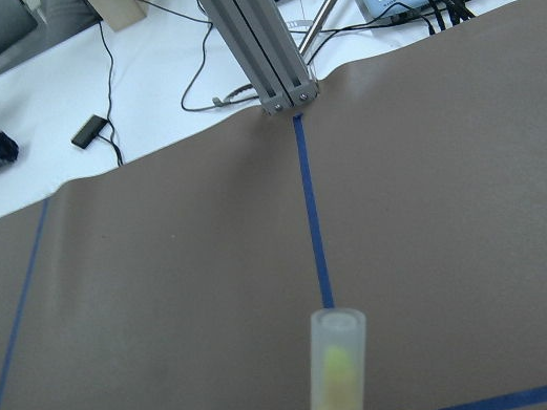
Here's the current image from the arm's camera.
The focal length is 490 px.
Q: Which is nearer in depth, the spot at pixel [233, 408] or the spot at pixel [34, 219]? Reply in plain English.
A: The spot at pixel [233, 408], I think.
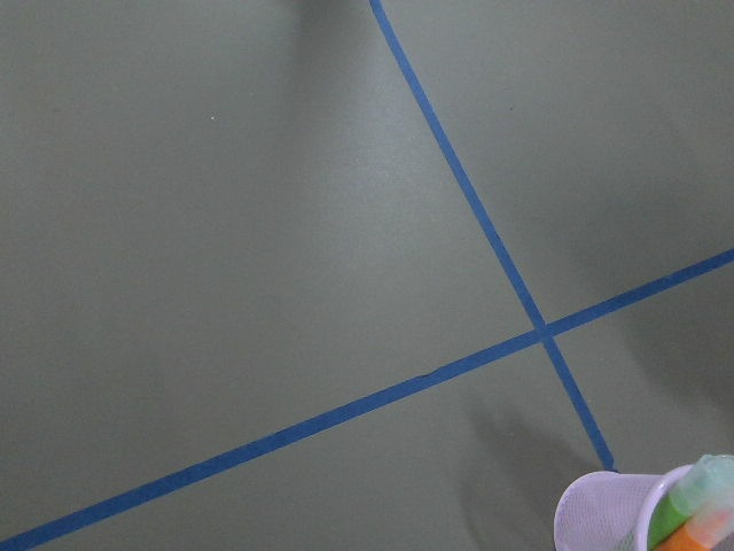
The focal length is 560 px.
Q: Which is nearer in depth, the spot at pixel [643, 510] or the spot at pixel [539, 68]? Reply in plain English.
A: The spot at pixel [643, 510], I think.
